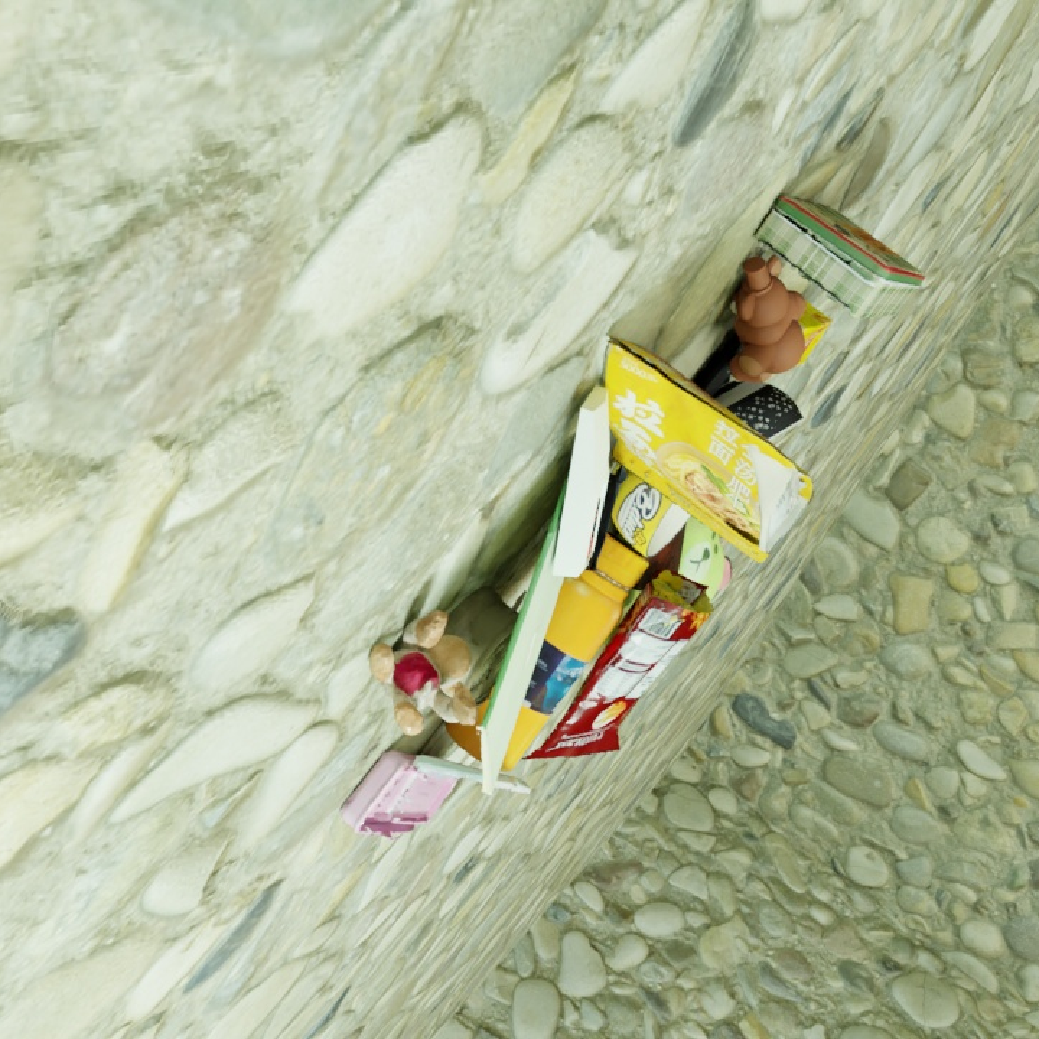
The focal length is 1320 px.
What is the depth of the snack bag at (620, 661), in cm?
124.7
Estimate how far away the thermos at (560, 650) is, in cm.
121.9
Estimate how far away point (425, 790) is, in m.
1.15
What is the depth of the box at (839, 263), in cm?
114.8
